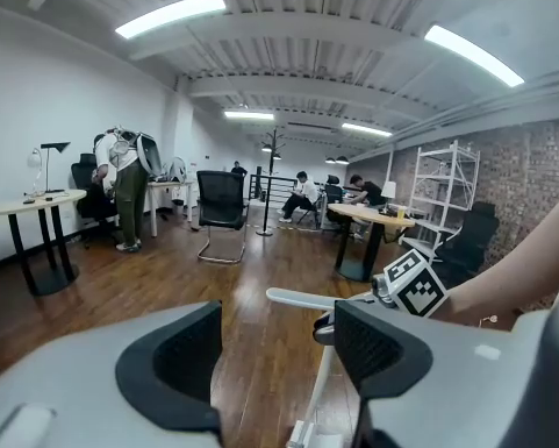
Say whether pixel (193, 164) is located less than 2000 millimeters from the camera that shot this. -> no
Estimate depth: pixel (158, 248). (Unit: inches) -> Approximately 72.9 inches.
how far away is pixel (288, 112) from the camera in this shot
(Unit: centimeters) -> Around 445.5 centimeters.
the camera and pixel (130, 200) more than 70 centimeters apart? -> yes
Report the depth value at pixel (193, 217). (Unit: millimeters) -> It's roughly 3245 millimeters from the lens.
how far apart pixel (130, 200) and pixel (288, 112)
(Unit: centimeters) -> Around 456.4 centimeters, point to point.
